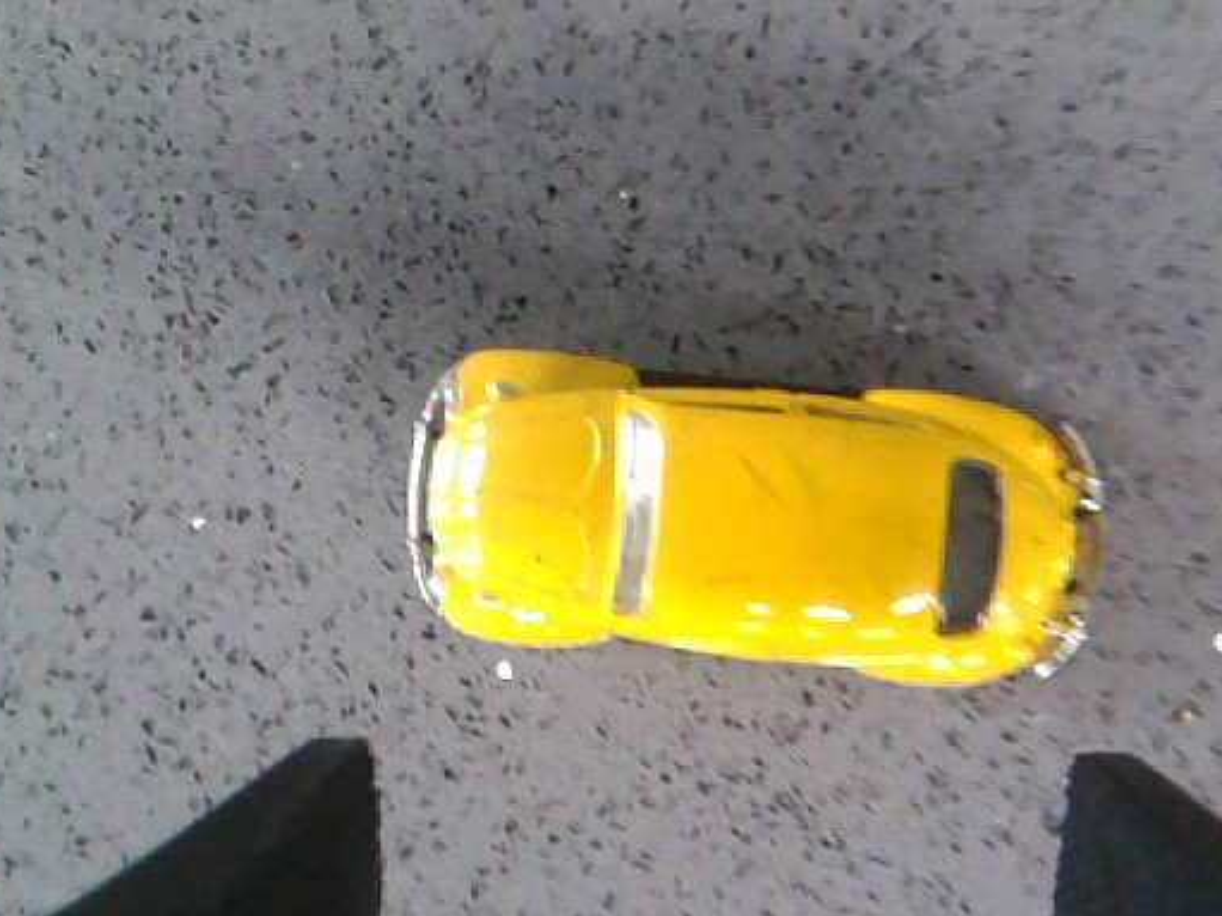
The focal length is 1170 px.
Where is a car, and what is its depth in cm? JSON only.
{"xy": [888, 532], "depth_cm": 17.1}
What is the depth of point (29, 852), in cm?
21.6
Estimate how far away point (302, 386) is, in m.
0.21
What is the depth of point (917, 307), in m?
0.20
